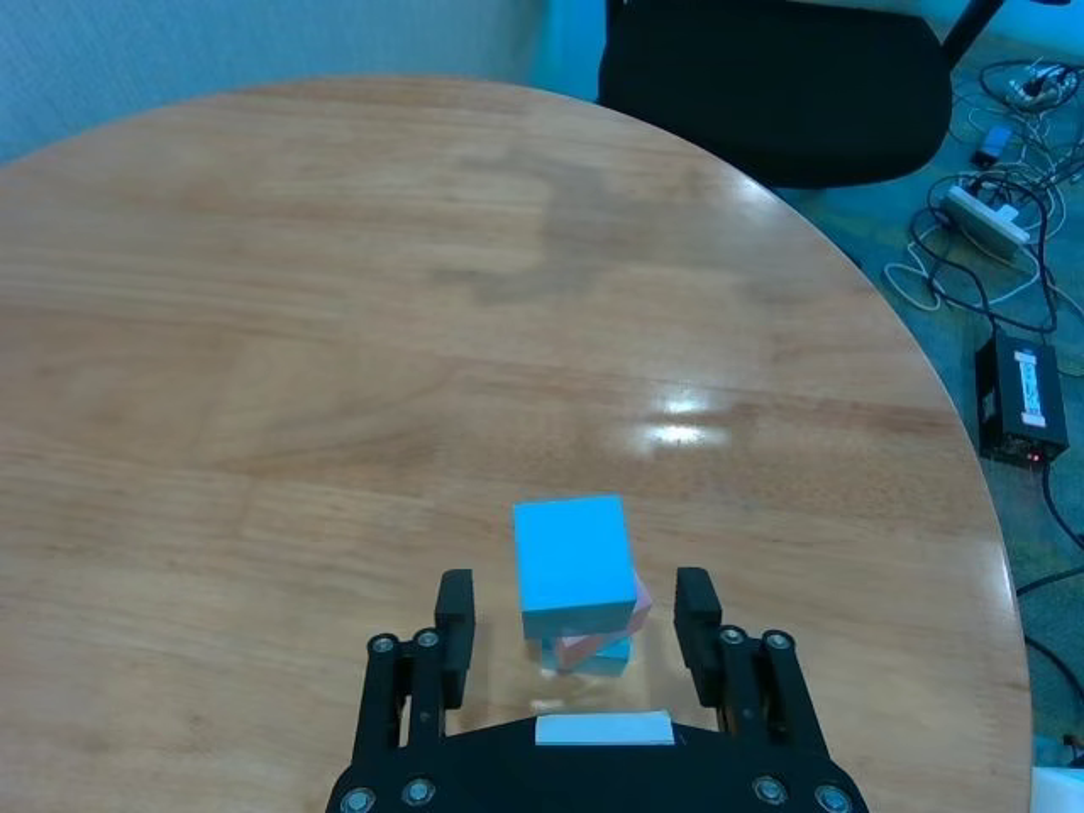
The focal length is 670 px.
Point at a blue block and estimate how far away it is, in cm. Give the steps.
Pixel: (573, 558)
Opposite edges: (569, 500), (582, 633)
Size in the image = √((582 − 569)² + (633 − 500)²) = 134 px
Actual size ≈ 3.5 cm
Distance = focal length × actual size ÷ size in the image = 670 × 3.5 ÷ 134 = 17.5 cm
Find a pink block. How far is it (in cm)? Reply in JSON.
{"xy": [573, 651], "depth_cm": 19.9}
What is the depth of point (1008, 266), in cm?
139.5
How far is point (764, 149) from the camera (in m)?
0.927
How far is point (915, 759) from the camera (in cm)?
23.0
